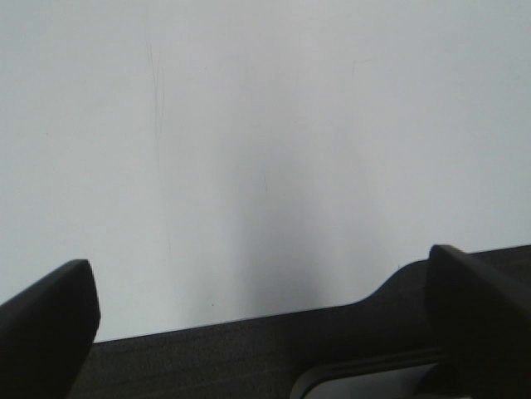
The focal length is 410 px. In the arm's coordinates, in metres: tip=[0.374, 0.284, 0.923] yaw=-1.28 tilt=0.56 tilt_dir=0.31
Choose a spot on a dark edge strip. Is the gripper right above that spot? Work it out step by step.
Dark edge strip: at (250, 350)
Where the gripper would land: (261, 273)
Gap right in the picture ≈ -0.007 m
Gap up in the picture ≈ -0.056 m
Picture right, in the arm's axes = (cos(yaw), sin(yaw)) = (cos(-1.28), sin(-1.28)) = (0.287, -0.958)
Picture up, in the arm's axes = (-sin(yaw), cos(yaw)) = (0.958, 0.287)
Move = gap right × picture right + gap up × picture up = -0.007 × (0.287, -0.958) + (-0.056) × (0.958, 0.287) = (-0.056, -0.009) m
Goal = tip + move = (0.374, 0.284) + (-0.056, -0.009) = (0.318, 0.275) m
Length of the move = √((-0.056)² + (-0.009)²) = 0.057 m
Lined up (within 0.02 m)? 0.057 ≥ 0.02, so no
